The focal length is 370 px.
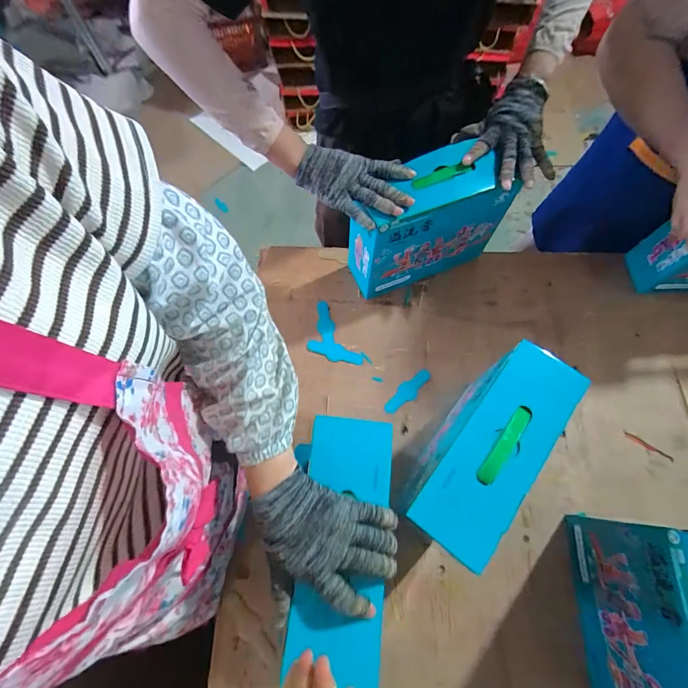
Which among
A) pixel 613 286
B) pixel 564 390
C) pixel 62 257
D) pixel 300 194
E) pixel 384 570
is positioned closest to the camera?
pixel 62 257

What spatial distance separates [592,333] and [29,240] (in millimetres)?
839

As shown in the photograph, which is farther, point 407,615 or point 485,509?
point 407,615

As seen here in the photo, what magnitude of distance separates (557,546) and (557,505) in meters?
0.06

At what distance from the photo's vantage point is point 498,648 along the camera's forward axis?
0.55 meters

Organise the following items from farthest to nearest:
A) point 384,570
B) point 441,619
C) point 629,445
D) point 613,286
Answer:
1. point 613,286
2. point 629,445
3. point 441,619
4. point 384,570

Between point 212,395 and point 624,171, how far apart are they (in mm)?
997

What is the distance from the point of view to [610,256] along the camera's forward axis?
2.598 feet

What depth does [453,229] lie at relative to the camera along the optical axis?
0.62m

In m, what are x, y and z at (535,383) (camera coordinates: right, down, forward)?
(0.234, 0.048, 0.447)

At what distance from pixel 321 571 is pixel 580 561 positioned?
1.467 ft

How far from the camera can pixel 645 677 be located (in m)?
0.43

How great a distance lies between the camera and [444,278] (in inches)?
30.38

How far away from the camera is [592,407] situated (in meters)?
0.67

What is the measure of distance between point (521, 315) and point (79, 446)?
747 mm

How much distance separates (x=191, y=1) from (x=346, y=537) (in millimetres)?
605

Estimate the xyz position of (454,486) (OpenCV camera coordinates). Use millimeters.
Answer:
(122, 157, 403)

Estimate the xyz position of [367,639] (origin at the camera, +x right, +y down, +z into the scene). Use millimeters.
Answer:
(22, 287, 354)

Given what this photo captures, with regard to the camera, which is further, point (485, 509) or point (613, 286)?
point (613, 286)

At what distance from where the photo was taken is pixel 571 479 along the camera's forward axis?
0.62 m

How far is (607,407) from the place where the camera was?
668 millimetres

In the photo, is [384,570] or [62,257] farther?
[384,570]

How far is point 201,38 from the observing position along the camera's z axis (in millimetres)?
438
